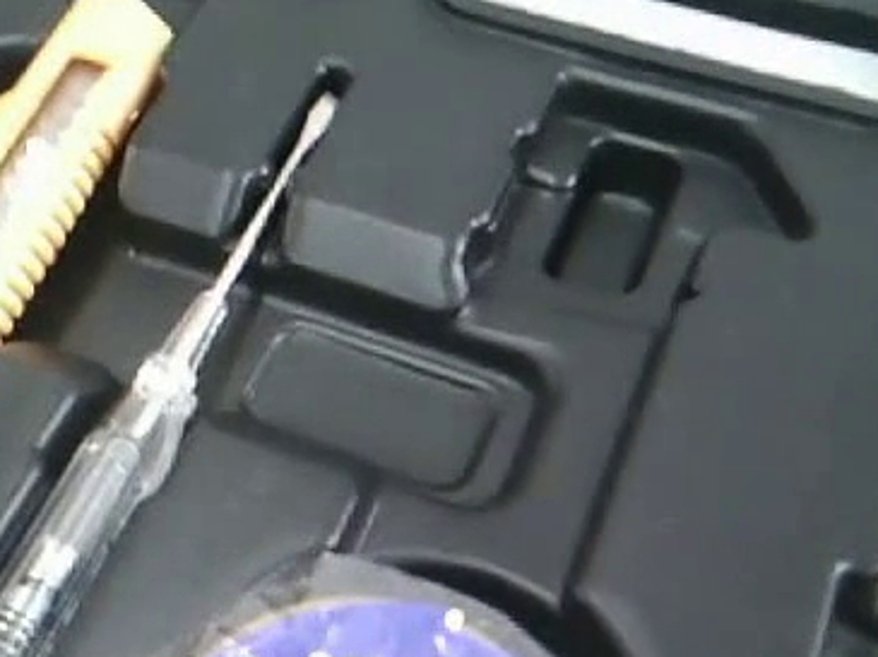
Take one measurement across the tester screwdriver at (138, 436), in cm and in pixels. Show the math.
Physical size ~ 1.3 cm
Edge pixels: (107, 416), (174, 459)
Size in pixels = sqrt((174 - 107)**2 + (459 - 416)**2) = 80 px
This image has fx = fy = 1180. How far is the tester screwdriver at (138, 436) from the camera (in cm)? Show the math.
Depth = focal length * physical size / size in pixels = 1180 * 1.3 / 80 = 19.2 cm
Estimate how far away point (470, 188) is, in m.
0.21
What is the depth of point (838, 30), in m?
0.23
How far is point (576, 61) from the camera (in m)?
0.23
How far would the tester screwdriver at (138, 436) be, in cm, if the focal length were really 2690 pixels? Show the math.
Depth = focal length * physical size / size in pixels = 2690 * 1.3 / 80 = 43.7 cm
